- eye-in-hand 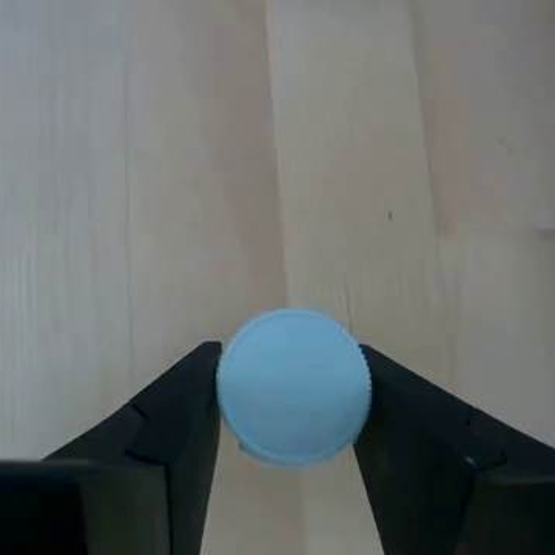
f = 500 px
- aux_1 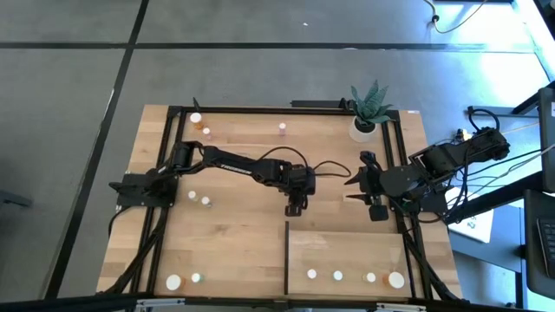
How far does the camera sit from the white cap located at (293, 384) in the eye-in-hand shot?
0.089 m.
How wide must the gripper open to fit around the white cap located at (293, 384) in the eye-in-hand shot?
0.027 m.
